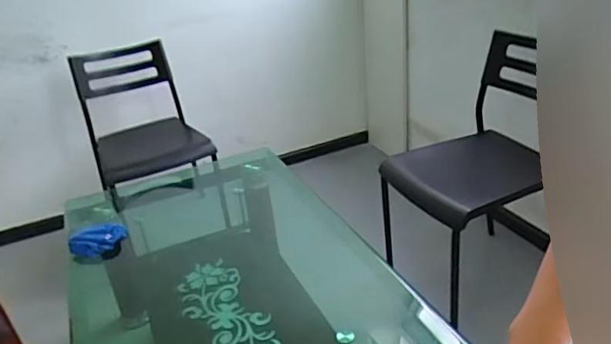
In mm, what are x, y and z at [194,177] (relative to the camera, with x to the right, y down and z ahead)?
(-520, 24, 2447)

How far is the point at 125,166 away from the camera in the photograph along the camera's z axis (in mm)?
1872

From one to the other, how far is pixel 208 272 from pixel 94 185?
1.063 m

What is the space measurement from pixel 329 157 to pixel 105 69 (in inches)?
45.46

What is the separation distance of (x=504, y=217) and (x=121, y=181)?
1.406m

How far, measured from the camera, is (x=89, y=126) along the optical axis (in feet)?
6.755

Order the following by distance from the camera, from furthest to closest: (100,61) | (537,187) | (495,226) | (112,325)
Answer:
(100,61), (495,226), (112,325), (537,187)

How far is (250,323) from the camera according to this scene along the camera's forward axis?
4.242 feet

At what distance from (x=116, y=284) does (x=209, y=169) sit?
84.7cm

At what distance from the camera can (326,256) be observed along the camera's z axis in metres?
1.618

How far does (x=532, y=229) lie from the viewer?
2.040 m

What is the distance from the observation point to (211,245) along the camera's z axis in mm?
1656

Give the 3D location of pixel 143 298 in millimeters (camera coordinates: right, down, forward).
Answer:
(-536, 417, 1720)

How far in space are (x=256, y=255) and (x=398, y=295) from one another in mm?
488

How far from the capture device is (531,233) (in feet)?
6.688

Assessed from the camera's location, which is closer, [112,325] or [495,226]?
[112,325]

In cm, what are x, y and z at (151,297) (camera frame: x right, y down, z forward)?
(-50.9, 41.5, 172.2)

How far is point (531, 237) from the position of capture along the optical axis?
2042mm

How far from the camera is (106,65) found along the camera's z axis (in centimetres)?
218.6

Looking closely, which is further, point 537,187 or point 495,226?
point 495,226

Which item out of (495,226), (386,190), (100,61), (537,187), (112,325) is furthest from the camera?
(100,61)

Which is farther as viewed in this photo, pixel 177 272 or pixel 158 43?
pixel 158 43

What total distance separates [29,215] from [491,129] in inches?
79.91
